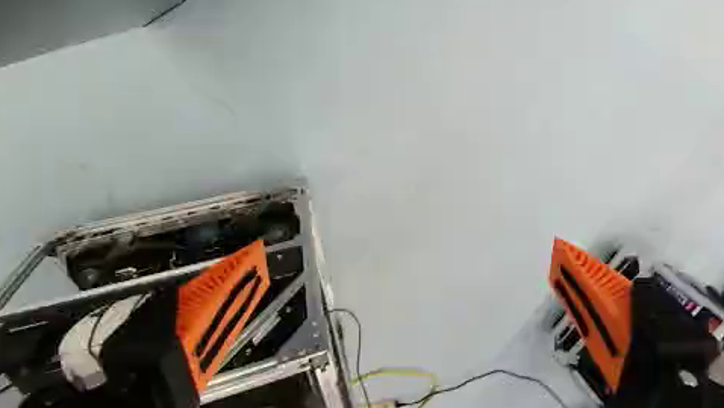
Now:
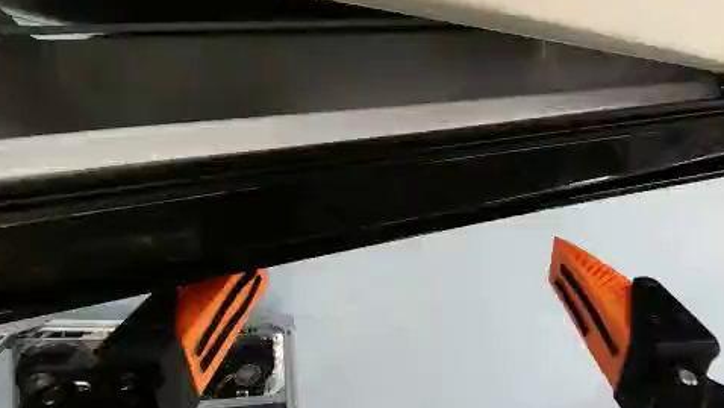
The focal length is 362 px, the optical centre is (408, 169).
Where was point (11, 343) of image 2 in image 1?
[51, 251]
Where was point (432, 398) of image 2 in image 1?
[475, 228]
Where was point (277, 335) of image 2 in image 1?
[294, 197]
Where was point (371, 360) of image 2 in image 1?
[402, 204]
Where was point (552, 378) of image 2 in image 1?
[600, 189]
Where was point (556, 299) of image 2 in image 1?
[594, 105]
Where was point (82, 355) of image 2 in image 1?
[120, 247]
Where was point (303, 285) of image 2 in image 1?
[307, 146]
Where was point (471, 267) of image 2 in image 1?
[486, 89]
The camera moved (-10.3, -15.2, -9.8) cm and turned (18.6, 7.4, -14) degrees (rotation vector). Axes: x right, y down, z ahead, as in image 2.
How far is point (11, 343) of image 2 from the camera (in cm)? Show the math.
In image 1: (51, 251)
Lens distortion: too large to triangulate
Depth by eye: about 67.5 cm
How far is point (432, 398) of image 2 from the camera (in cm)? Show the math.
In image 1: (475, 228)
Lens distortion: small
Corrected for the turn = (475, 228) rotated by (-18.6, -7.4, 14) degrees = (399, 368)
Parallax in x = 399 - 432 = -33 px
Pixels from centre = 399 - 408 = -9 px
Depth = (focal length * move right - pixels from centre * move ahead) / parallax = (362 * (-10.3) - (-9) * (-9.8)) / (-33) = (-3728.6 - 88.2) / (-33) = -3816.8 / (-33) = 115.7 cm
